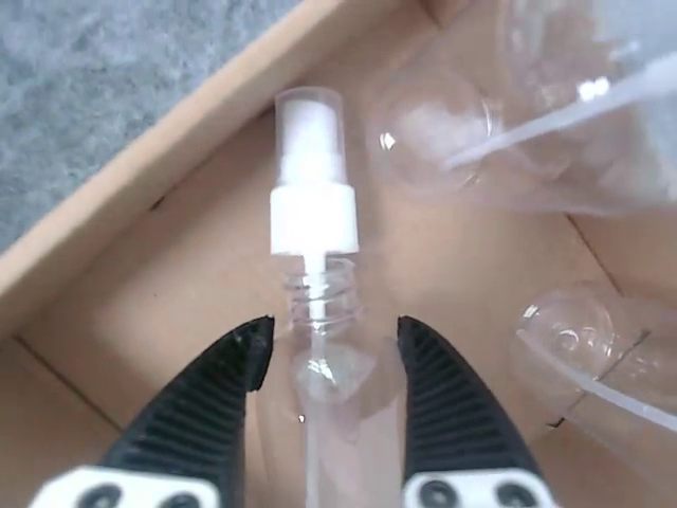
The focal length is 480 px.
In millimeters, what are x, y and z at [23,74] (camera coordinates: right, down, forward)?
(-90, -50, 131)

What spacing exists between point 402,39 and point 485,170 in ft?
0.17

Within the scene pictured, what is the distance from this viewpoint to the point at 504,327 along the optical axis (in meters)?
0.17

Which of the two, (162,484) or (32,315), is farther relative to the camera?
(32,315)

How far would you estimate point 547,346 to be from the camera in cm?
17.3

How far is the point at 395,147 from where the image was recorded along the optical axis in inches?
6.20

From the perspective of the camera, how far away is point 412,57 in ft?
0.51

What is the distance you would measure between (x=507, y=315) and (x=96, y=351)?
0.449ft

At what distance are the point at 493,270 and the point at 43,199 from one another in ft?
0.47

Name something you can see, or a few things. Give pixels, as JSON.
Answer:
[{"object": "cardboard box", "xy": [138, 191]}, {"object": "clear bottle", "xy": [321, 298]}]

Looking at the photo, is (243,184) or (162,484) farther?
(243,184)

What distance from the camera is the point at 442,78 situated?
0.16 meters

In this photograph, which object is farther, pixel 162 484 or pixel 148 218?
pixel 148 218

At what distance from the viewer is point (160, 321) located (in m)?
0.15

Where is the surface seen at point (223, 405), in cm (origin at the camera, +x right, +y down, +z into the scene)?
(-2.6, 3.1, 9.9)

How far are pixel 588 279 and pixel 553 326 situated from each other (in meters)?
0.02

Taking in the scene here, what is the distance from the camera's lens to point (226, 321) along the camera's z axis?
0.504 feet

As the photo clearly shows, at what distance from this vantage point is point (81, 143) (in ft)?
0.45
